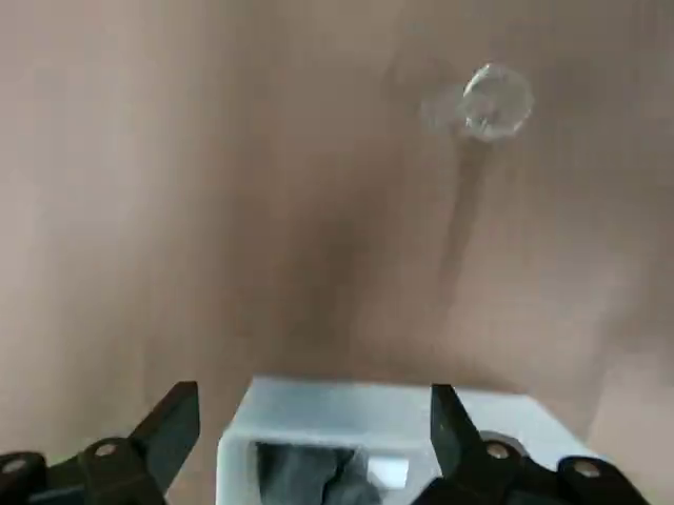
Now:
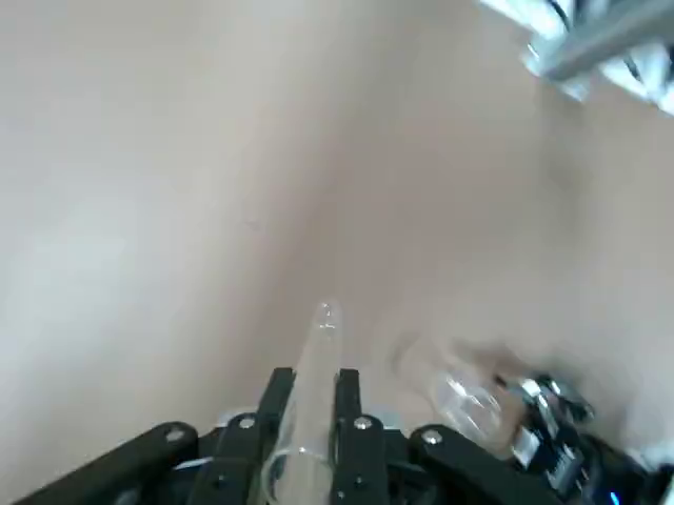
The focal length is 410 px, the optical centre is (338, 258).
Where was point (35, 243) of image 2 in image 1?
out of view
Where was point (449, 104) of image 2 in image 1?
out of view
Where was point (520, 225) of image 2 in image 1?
out of view
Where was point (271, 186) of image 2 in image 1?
out of view
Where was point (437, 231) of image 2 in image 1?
out of view
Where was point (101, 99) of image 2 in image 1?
out of view
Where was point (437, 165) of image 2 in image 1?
out of view
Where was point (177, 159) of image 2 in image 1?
out of view
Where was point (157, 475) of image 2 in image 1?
on the gripper
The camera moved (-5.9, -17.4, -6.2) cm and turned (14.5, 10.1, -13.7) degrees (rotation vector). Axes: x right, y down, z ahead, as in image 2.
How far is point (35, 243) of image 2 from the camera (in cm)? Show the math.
In image 1: out of view, so can't triangulate
Depth by eye ≈ 36.2 cm
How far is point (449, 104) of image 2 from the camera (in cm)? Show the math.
In image 1: out of view, so can't triangulate
Depth by eye ≈ 40.9 cm
